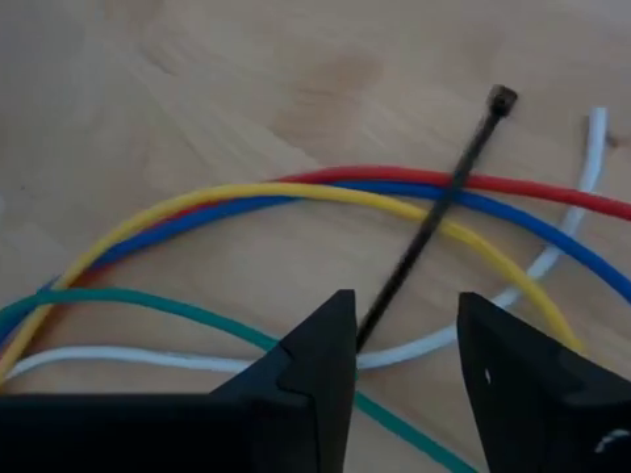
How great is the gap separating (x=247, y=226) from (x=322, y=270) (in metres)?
0.034

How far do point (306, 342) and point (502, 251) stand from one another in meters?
0.094

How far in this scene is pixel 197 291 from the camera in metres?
0.175

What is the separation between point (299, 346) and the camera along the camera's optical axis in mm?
77

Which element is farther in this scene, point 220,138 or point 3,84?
point 3,84

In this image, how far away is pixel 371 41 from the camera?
16.1 cm

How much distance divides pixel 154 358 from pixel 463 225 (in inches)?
5.07

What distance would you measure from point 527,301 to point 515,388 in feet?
0.269

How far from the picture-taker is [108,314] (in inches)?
7.32

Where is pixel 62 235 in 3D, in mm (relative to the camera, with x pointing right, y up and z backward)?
(-108, 0, -196)

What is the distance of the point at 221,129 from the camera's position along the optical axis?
17.5cm

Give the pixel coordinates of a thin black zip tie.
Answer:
[431, 224]

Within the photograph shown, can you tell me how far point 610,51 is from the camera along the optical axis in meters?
0.138

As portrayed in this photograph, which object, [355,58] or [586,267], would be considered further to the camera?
[355,58]

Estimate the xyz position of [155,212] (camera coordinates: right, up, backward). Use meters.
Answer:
(-0.060, 0.009, -0.170)

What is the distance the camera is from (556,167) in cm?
14.1

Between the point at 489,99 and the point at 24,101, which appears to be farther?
the point at 24,101

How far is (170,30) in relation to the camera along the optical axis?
0.614 feet
